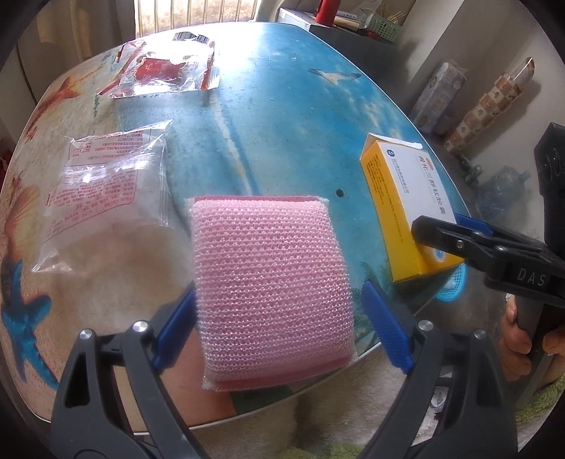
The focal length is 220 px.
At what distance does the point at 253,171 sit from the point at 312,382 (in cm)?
15.6

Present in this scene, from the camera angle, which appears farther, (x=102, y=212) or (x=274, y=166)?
(x=274, y=166)

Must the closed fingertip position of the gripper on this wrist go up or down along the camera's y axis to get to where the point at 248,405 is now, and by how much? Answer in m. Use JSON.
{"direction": "down", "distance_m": 0.077}

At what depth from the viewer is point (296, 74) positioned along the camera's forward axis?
0.234m

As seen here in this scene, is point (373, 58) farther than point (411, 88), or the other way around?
point (411, 88)

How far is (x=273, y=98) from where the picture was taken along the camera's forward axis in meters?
0.201

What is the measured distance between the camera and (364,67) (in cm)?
87.1

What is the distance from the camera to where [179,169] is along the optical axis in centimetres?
14.8

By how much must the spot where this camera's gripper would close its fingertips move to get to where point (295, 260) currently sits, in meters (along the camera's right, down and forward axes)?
(0.006, -0.017, -0.025)

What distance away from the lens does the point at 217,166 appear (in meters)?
0.156

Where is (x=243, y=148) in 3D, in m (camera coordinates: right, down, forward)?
(-0.033, -0.063, 0.167)

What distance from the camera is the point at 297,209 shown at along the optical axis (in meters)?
0.120

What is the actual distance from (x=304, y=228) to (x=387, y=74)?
1470 millimetres

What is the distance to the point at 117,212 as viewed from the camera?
10.9 centimetres

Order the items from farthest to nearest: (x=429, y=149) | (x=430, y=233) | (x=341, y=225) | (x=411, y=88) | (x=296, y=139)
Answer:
(x=411, y=88) → (x=429, y=149) → (x=296, y=139) → (x=341, y=225) → (x=430, y=233)

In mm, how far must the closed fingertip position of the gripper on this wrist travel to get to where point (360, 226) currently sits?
76

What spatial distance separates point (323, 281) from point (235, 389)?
0.070 meters

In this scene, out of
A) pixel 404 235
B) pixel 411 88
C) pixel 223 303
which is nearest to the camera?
pixel 223 303

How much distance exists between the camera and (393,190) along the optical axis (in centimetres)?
14.6

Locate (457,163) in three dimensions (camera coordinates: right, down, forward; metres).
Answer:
(1.241, -0.440, 1.139)

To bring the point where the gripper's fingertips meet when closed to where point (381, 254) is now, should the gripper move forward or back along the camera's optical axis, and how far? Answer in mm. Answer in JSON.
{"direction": "forward", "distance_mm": 28}

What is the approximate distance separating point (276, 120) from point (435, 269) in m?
0.183

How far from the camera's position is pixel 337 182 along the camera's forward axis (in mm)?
174

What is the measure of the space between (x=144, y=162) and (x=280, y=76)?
19.6cm

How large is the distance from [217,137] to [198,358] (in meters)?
0.165

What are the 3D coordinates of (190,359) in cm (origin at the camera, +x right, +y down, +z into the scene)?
(-5.6, 8.1, 10.3)

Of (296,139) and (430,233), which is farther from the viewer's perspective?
(296,139)
